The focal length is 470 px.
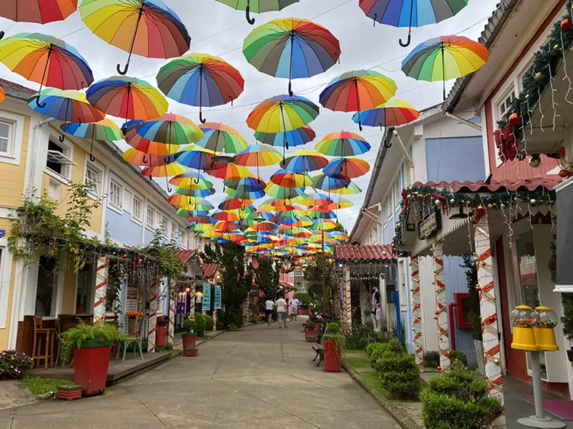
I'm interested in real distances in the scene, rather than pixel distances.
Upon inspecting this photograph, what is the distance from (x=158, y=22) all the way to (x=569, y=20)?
5236mm

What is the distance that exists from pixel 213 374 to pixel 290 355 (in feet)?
15.5

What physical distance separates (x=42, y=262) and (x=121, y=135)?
161 inches

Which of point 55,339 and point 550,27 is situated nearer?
point 550,27

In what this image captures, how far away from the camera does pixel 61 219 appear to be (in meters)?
11.3

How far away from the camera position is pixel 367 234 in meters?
29.7

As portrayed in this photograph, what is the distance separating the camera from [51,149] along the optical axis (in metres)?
12.6

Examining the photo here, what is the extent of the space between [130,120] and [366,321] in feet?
53.9

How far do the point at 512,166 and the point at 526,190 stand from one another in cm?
312

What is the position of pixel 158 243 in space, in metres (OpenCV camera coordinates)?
(-4.07, 0.93, 14.85)

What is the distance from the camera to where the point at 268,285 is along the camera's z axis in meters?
34.8

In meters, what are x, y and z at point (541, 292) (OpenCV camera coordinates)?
(4.64, 1.43, 8.48)

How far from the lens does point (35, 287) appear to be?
1141cm

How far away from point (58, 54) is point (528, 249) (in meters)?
9.27

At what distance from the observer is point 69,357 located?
1028 centimetres

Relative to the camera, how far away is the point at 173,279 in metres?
16.0

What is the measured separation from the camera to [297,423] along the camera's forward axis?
695 centimetres

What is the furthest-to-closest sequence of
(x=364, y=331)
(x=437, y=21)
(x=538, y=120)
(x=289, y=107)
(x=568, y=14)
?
(x=364, y=331) → (x=289, y=107) → (x=437, y=21) → (x=538, y=120) → (x=568, y=14)

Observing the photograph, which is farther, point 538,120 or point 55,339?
point 55,339

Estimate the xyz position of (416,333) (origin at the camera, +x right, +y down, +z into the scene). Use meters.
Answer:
(2.94, 2.70, 10.56)

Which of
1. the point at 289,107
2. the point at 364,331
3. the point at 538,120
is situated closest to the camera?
the point at 538,120

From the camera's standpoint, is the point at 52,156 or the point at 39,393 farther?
the point at 52,156

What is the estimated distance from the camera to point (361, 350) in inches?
641
